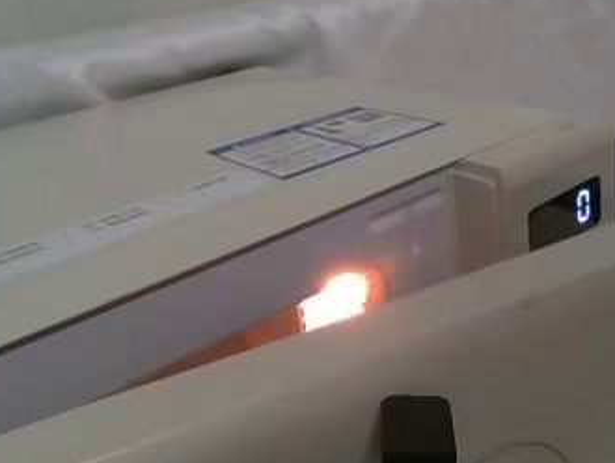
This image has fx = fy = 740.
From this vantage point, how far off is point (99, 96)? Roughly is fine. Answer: 48cm
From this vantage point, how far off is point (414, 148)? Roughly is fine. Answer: 31cm
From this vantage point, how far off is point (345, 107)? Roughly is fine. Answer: 39cm
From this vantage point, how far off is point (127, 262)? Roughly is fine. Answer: 24cm
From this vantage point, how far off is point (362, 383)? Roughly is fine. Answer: 17cm
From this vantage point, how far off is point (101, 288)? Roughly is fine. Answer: 22cm
